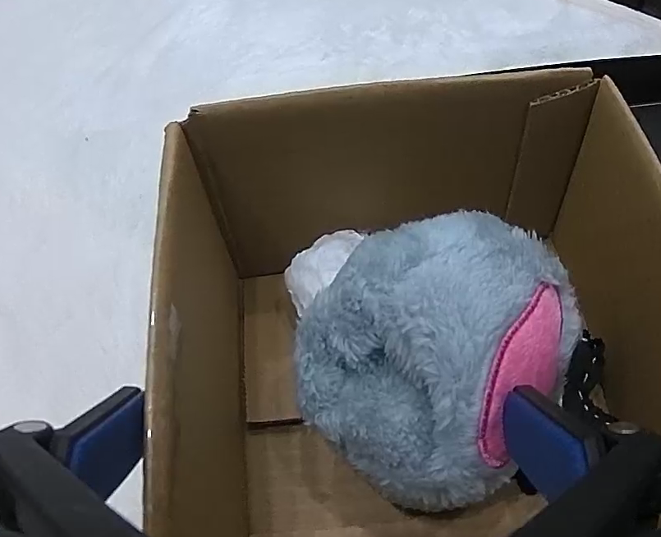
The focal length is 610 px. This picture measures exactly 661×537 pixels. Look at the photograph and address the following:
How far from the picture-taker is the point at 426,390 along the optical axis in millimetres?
155

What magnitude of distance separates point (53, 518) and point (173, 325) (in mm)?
94

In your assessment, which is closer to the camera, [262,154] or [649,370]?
[649,370]

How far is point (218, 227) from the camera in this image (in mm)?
237

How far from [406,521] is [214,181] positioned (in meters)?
0.141

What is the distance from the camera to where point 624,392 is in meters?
0.198

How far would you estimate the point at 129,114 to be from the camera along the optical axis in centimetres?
36.6

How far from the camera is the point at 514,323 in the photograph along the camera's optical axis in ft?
0.496

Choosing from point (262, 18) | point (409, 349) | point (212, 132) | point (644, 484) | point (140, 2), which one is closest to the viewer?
point (644, 484)

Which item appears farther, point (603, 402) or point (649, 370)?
point (603, 402)

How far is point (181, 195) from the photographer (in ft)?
0.621

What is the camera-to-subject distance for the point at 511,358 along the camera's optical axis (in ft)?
0.490

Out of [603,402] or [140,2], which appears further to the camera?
[140,2]

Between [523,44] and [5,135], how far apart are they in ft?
1.148

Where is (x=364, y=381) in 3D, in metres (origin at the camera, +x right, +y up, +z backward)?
(0.009, -0.031, -0.169)

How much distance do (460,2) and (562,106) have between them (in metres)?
0.219

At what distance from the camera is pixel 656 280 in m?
0.172

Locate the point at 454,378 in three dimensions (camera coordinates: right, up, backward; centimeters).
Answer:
(3.1, -2.8, -14.9)

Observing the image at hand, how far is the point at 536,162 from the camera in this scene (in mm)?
225

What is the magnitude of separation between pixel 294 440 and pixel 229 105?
12.5cm

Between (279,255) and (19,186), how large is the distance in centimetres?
19.9

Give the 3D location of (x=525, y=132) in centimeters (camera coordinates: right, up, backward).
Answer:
(7.1, 4.9, -21.2)

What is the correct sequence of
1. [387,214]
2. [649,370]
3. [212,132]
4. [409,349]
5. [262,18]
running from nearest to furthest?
[409,349], [649,370], [212,132], [387,214], [262,18]
